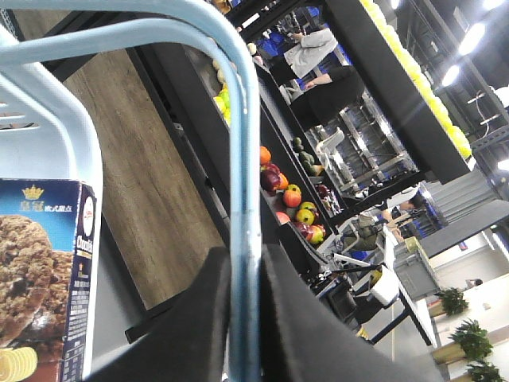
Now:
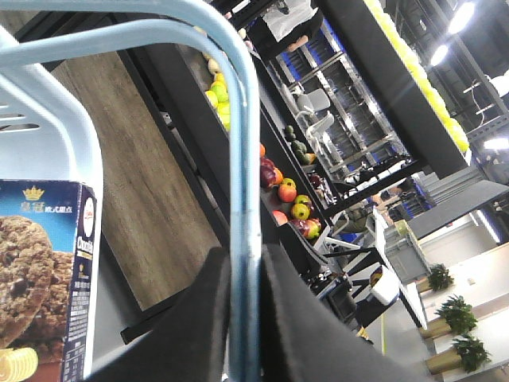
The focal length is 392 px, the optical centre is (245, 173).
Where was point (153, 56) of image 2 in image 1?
[165, 64]
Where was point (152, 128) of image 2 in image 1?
[161, 131]
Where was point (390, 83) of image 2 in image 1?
[392, 90]
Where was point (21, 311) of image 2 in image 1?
moved
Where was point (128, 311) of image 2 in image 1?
[133, 310]
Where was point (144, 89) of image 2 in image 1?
[155, 94]
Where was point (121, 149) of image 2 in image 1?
[131, 151]
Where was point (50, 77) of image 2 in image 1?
moved
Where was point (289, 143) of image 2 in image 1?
[297, 154]
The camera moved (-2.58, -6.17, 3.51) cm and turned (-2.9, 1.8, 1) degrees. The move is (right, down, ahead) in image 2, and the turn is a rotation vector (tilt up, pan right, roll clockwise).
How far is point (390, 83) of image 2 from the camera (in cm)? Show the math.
In image 1: (392, 90)
Lens distortion: small
Without the rotation = (392, 90) rotated by (2.9, -1.8, -1) degrees = (378, 68)
Shift in y = 68 - 83 = -15 px
Pixels from centre = 68 - 173 = -105 px
Depth = (focal length × move down - pixels from centre × move ahead) / shift = (392 × (-6.17) - (-105) × 3.51) / (-15) = (-2418.64 - (-368.55)) / (-15) = -2050.09 / (-15) = 136.7 cm
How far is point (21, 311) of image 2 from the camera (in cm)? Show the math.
In image 1: it moved, so can't triangulate
Depth ≈ 23.8 cm
